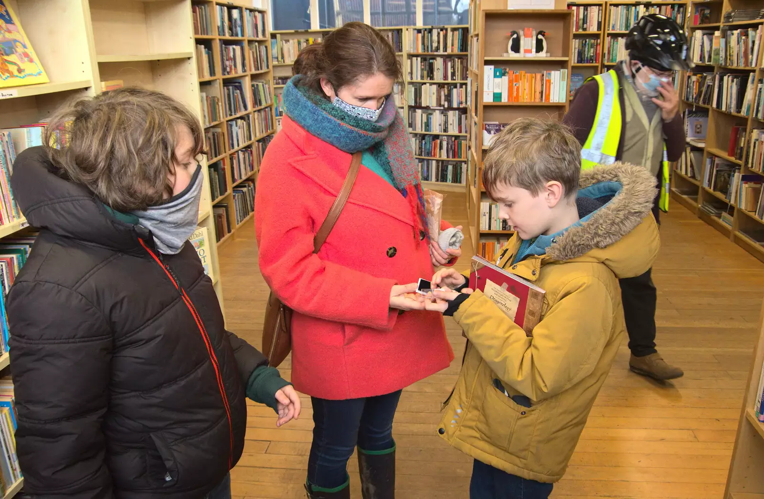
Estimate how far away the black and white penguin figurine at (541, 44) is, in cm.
417.2
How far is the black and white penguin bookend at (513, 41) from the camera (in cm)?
418.0
